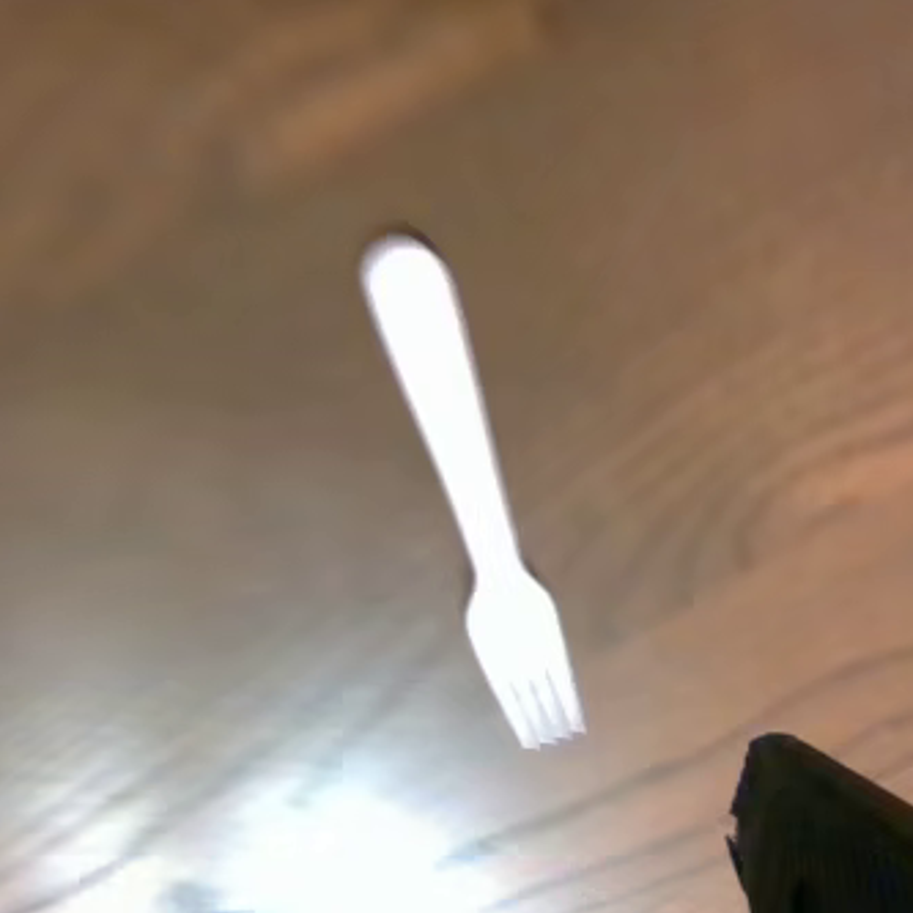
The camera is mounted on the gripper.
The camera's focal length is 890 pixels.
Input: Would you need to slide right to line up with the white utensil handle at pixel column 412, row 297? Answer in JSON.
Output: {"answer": true}
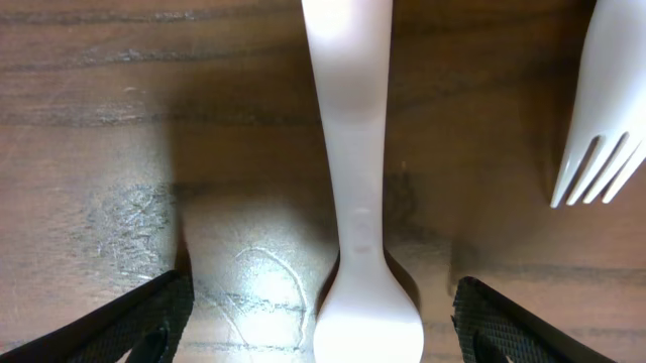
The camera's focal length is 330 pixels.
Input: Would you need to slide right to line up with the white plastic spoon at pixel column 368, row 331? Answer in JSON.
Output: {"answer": true}
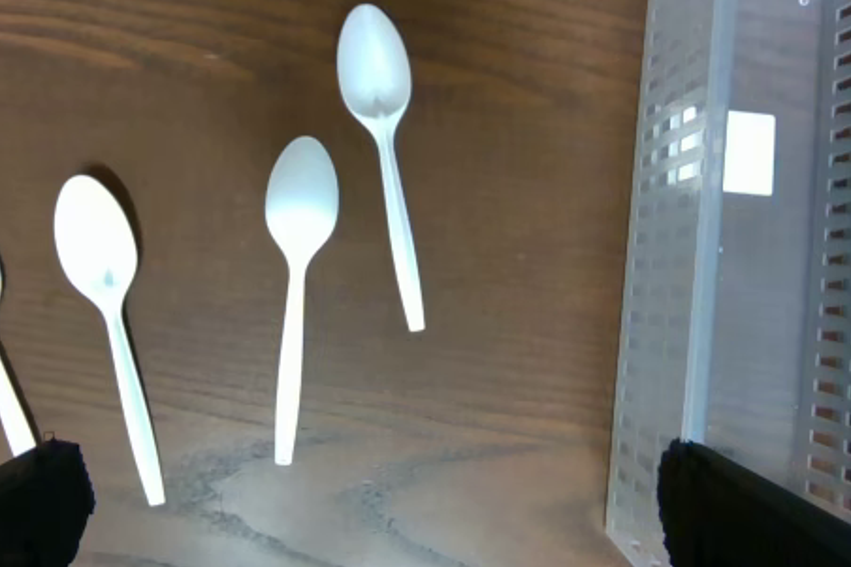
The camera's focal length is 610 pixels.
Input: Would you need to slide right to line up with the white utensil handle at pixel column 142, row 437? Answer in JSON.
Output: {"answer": false}
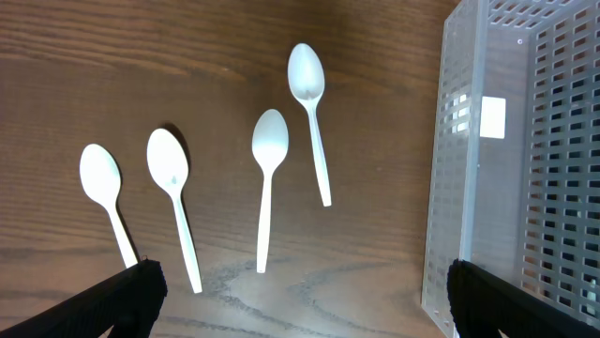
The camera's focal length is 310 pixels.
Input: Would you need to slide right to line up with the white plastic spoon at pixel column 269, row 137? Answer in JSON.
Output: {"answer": false}
